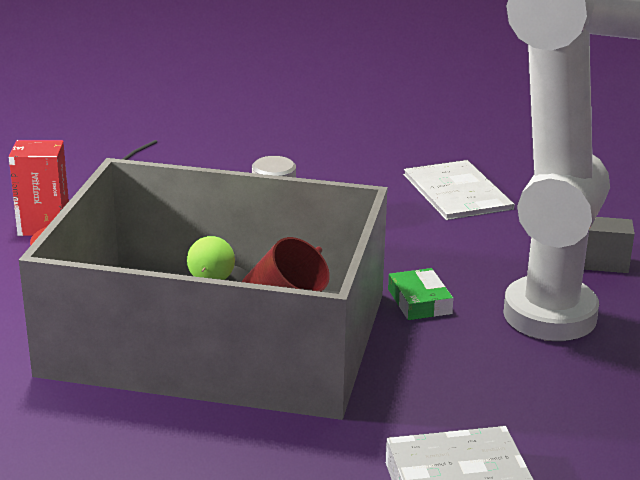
Q1. what depth is the box at [420, 294] at
Use m. Reply in plain English.
A1. The camera is 1.71 metres from the box at [420, 294].

Q2. What's the range from the camera to point [324, 253] (m)? Reply in plain English.
A2. The camera is 1.73 metres from point [324, 253].

Q3. How much distance separates the camera from the book at [458, 190] (m)? Reply in plain English.
A3. Roughly 2.03 metres.

Q4. Can you tell me whether point [582, 80] or point [69, 150] is closer to the camera? Reply in plain English.
A4. Should be point [582, 80].

Q5. Order point [613, 202] and point [497, 18] by distance to the camera: which is closest? Reply in plain English.
A5. Point [613, 202], by the look of it.

Q6. Can you measure the box at [420, 294] to the book at [458, 190] (m)? Reply in plain English.
A6. Close to 0.37 metres.

Q7. From where this photo was taken, how far away is point [167, 266] (m)? Reply in plain English.
A7. 1.80 metres or so.

